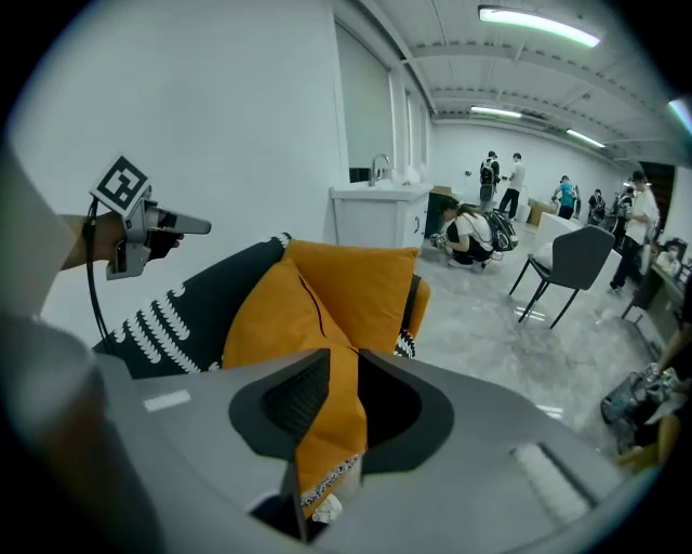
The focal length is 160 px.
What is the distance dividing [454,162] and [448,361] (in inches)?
215.57

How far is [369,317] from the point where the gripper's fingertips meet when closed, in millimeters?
332

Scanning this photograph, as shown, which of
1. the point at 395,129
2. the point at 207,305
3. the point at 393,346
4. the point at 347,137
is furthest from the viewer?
the point at 395,129

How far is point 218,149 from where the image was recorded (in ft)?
1.393

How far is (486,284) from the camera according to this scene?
1317mm

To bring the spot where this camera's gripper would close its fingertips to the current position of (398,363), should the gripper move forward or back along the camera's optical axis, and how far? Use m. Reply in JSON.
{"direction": "back", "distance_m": 0.022}

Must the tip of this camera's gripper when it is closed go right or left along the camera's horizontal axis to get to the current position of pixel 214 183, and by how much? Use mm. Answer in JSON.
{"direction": "left", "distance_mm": 472}

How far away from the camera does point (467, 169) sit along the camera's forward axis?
368.4cm

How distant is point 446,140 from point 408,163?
305.9 cm

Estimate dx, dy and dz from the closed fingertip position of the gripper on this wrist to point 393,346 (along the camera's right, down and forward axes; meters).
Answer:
(0.131, 0.142, 0.297)

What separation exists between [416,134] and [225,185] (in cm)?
362.7

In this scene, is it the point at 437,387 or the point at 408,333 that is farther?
the point at 408,333

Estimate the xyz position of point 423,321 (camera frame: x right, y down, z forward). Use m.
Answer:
(0.528, 0.335, 1.037)

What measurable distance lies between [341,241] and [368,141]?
4.252ft

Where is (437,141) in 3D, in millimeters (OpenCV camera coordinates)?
(2691, -3885, 3692)

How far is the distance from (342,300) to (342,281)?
0.053 metres

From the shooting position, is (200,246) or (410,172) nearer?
(200,246)

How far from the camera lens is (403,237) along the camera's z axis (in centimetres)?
89.9

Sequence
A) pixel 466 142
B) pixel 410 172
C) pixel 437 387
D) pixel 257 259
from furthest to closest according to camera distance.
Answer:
pixel 466 142 → pixel 410 172 → pixel 257 259 → pixel 437 387

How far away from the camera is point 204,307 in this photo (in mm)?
459

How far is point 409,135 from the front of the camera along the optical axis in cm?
214.3

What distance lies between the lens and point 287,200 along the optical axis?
75.1 cm

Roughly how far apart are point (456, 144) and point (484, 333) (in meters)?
5.365

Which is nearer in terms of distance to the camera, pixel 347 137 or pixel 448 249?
pixel 347 137

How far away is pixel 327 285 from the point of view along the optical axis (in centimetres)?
49.0

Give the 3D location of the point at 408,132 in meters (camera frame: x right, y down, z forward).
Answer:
(0.979, -2.213, 2.027)

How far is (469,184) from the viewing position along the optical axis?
12.669ft
